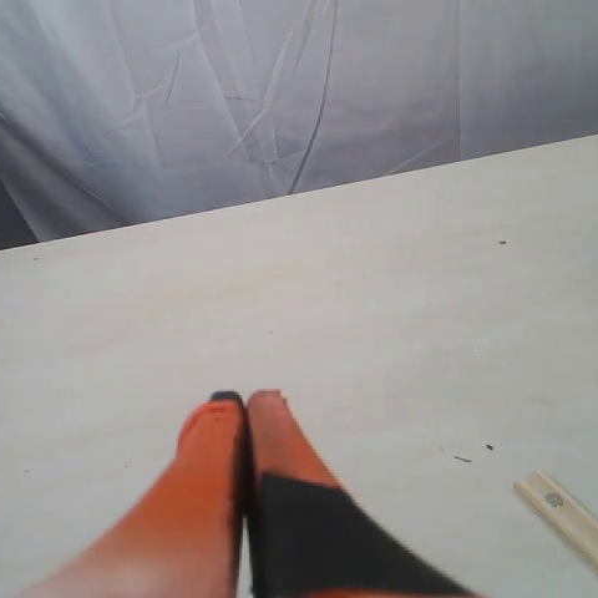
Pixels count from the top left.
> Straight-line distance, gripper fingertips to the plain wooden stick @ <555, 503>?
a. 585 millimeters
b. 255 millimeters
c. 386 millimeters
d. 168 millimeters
b
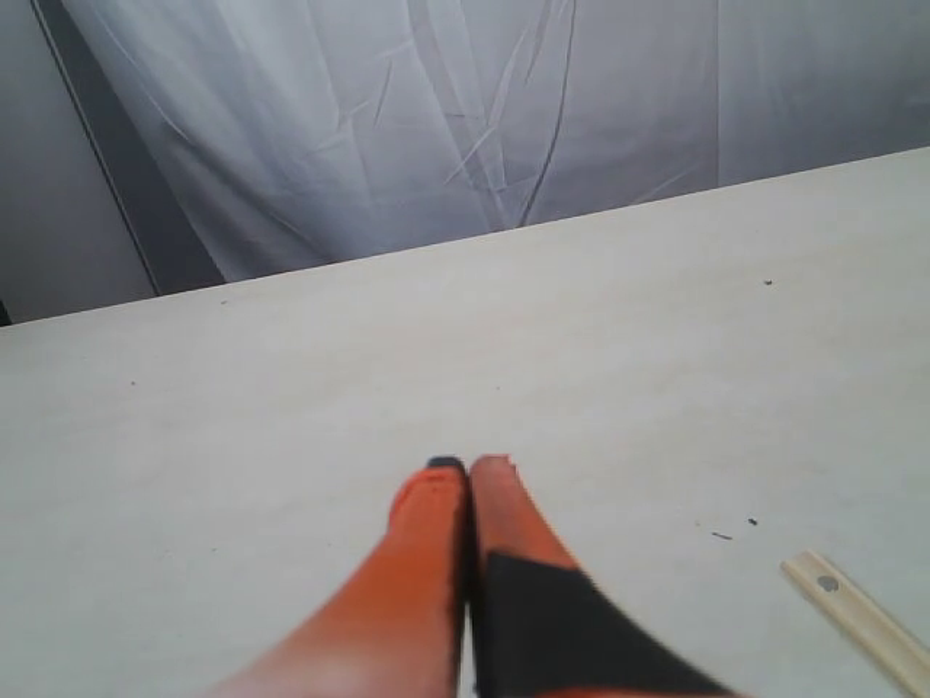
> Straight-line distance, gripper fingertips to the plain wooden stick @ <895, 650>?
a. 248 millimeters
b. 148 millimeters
a
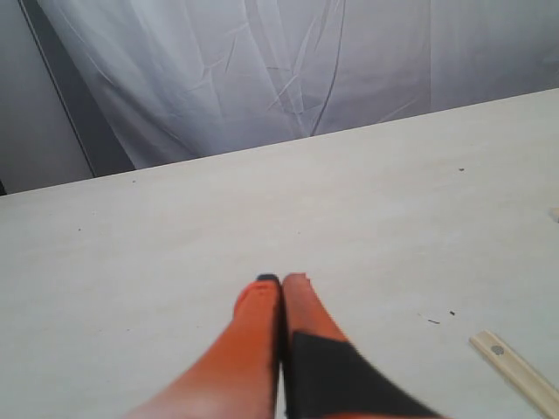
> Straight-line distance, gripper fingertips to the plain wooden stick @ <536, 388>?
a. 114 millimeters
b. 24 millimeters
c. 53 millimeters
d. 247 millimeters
d
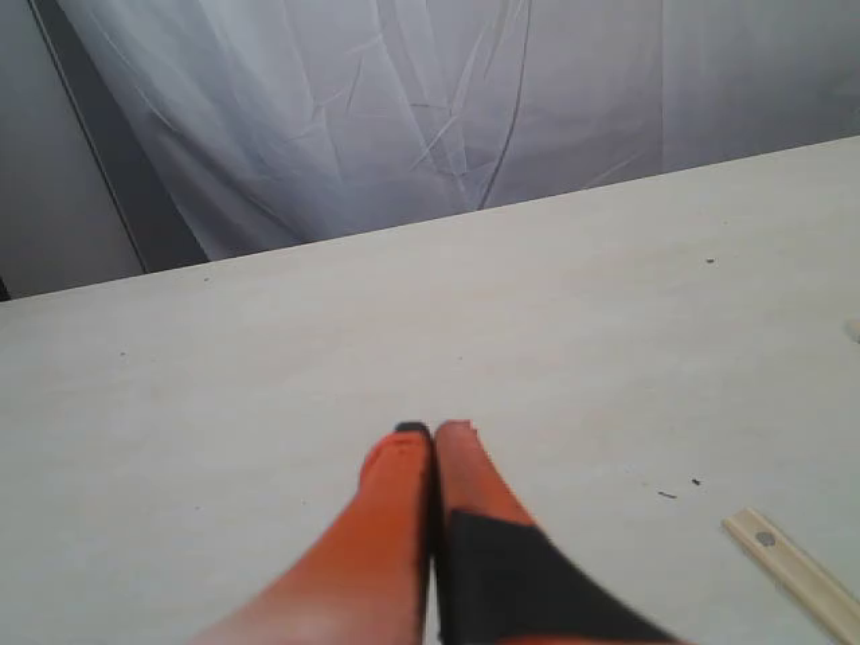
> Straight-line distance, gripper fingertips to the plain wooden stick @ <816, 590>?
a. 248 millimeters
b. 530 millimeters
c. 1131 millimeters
a
